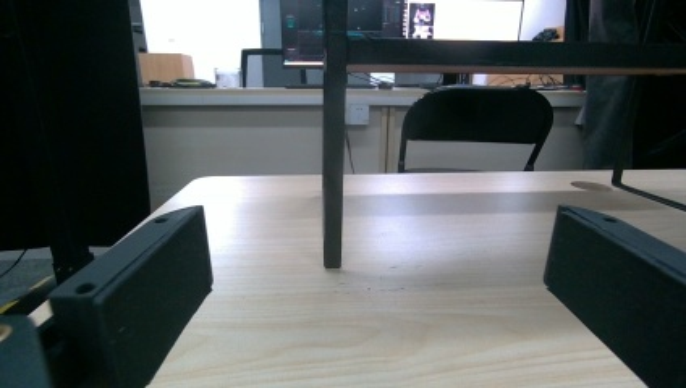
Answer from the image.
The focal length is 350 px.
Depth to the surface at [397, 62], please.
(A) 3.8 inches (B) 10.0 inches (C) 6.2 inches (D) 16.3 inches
B
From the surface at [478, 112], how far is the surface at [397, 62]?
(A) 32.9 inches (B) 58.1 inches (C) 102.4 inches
A
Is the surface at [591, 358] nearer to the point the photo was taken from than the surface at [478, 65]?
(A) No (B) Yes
B
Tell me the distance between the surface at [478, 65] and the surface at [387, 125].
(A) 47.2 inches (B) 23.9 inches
A
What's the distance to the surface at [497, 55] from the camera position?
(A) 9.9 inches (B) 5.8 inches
A
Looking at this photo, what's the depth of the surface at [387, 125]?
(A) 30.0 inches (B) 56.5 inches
B
